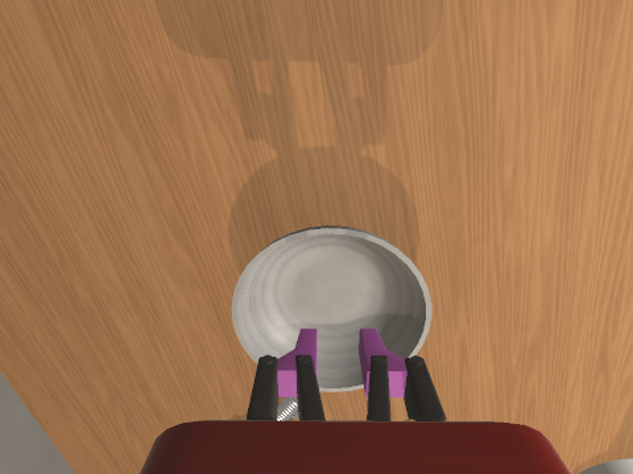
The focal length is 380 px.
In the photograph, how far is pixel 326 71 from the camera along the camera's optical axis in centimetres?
19.0

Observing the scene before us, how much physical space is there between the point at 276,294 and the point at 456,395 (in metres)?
0.15

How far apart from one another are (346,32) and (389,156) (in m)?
0.06

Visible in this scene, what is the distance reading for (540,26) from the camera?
0.589 feet

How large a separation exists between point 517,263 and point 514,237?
0.059ft

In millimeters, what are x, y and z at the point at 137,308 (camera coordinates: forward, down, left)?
(253, 48, 119)

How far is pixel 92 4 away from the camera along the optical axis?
182 millimetres

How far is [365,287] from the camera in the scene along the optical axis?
9.26 inches

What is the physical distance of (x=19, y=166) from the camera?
216 mm

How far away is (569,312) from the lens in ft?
0.79

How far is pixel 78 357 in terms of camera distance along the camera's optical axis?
10.73 inches

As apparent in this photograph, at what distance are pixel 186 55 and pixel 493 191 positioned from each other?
0.568 ft

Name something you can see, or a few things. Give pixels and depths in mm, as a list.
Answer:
- bowl (331, 300): 240 mm

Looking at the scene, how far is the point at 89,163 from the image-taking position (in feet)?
0.70

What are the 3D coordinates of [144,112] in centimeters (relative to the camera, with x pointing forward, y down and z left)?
(20.1, -6.4, 8.9)
